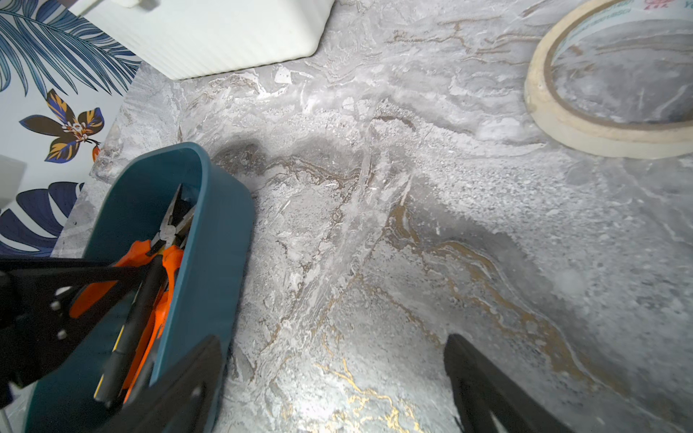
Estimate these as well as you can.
Input: Robot, how far are your fingertips from the tape roll at x=595, y=136 (cm)? No need to be exact. Reply in plain English.
Output: 16 centimeters away.
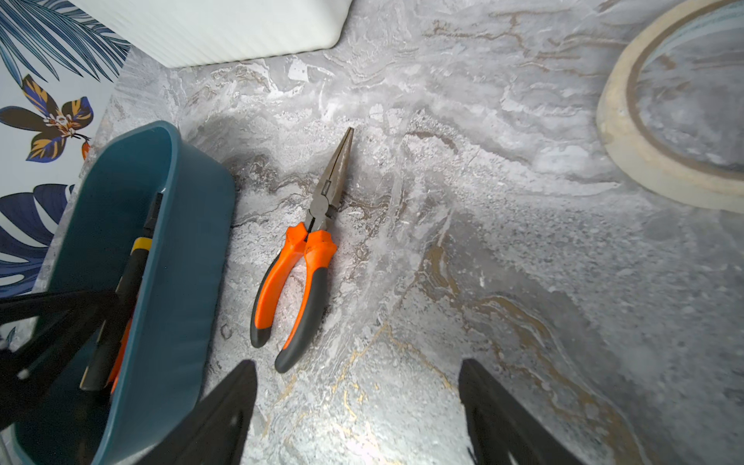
Input: Robot, how far are your fingertips from the pliers at x=308, y=241 (cm)? No need to be exact. Reply in plain English.
Output: 10 centimeters away.
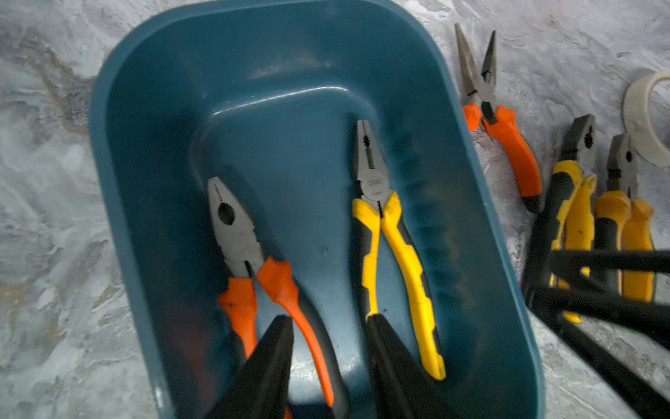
Input: Robot, how far are your fingertips from the orange pliers at x=501, y=125 (cm)? No need to be exact. Reply in plain English.
Output: 20 centimeters away.
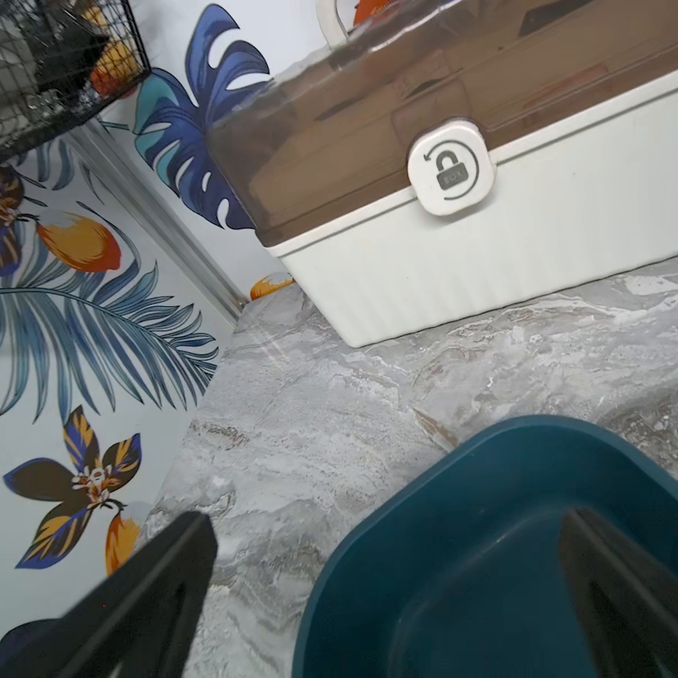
Input: Robot, how far are your fingertips from the storage box at x=589, y=88 (cm)? No need to be exact. Reply in plain English.
Output: 23 centimeters away.
